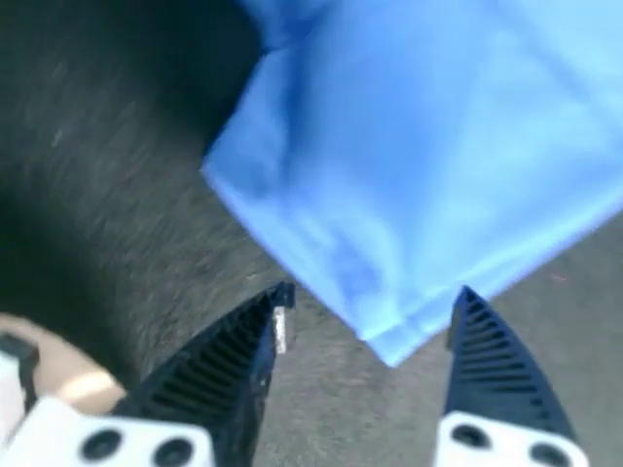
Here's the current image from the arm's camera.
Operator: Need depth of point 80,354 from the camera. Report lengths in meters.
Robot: 0.175 m
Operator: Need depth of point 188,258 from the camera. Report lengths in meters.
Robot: 0.167 m
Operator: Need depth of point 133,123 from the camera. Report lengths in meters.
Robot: 0.148 m
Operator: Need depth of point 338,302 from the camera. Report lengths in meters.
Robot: 0.179 m
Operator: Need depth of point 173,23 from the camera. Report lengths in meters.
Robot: 0.139 m
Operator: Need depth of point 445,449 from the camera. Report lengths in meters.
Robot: 0.074 m
